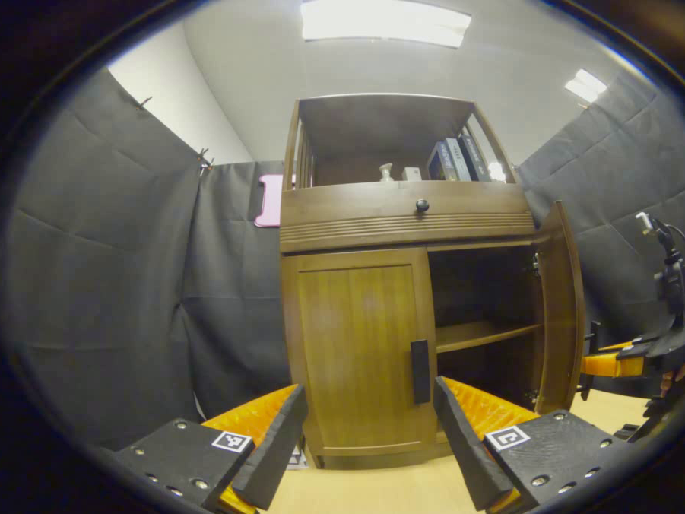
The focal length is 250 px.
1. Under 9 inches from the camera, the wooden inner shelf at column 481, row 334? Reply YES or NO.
NO.
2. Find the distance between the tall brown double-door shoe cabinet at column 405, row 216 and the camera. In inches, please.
19.8
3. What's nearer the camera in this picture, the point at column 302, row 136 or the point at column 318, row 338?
point at column 318, row 338
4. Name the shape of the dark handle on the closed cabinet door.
A tall, narrow rectangle
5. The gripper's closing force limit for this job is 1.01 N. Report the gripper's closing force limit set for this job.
The closing force limit is 1.01 N.
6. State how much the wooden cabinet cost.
I can't tell the cabinet's price from a photo.
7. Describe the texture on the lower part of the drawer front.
It has horizontal parallel grooves running across it.
